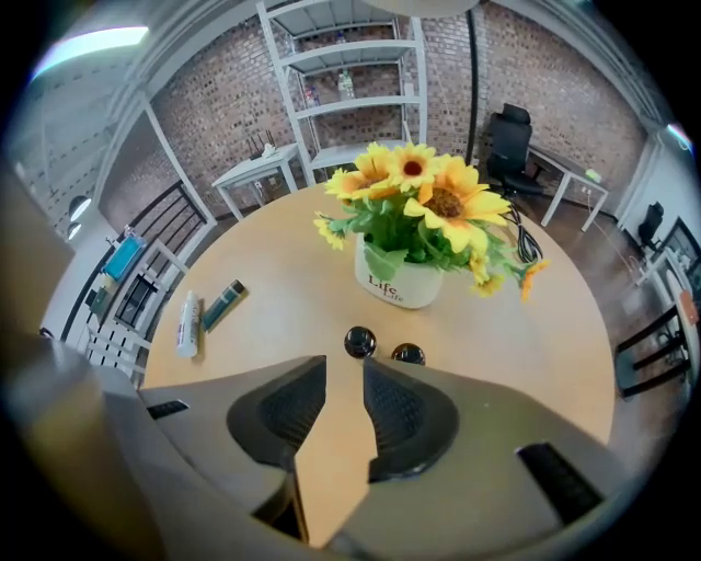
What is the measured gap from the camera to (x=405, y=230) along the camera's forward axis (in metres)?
0.13

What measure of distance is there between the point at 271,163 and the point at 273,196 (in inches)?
46.04

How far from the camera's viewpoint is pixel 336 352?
198 mm

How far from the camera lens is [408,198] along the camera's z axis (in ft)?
0.36

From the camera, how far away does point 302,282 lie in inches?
10.93

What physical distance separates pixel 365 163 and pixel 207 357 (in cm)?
36.7

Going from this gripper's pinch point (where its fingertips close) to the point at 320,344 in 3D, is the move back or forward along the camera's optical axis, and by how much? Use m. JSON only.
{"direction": "forward", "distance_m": 0.101}

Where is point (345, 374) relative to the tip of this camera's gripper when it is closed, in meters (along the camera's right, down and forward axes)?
(0.005, 0.066, 0.073)

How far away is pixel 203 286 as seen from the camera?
32.5cm

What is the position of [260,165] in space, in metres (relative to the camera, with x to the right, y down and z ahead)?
(-0.732, -0.914, 1.146)

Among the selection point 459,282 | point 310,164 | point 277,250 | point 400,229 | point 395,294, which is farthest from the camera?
point 310,164

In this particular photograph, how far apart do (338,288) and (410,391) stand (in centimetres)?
20.0

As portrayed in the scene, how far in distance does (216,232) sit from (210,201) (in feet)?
2.02

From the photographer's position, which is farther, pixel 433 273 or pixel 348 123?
pixel 348 123

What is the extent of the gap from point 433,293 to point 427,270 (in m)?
0.05

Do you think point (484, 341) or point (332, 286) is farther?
point (332, 286)

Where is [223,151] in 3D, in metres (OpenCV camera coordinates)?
(-1.674, -1.671, 1.609)

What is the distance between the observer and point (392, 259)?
0.13 meters

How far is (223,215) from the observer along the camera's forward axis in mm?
2457

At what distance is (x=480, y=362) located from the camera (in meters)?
0.15

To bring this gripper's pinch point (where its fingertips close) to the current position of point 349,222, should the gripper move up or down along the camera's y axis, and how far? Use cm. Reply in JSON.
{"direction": "up", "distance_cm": 9.3}

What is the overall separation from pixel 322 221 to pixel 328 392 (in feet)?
0.61

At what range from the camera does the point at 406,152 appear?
9.3cm

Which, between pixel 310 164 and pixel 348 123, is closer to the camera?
pixel 310 164

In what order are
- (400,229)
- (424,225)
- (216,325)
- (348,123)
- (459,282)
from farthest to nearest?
(348,123), (216,325), (459,282), (400,229), (424,225)

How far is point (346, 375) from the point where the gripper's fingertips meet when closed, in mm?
99

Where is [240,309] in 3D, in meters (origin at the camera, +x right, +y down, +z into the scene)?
(-0.193, 0.063, 0.264)
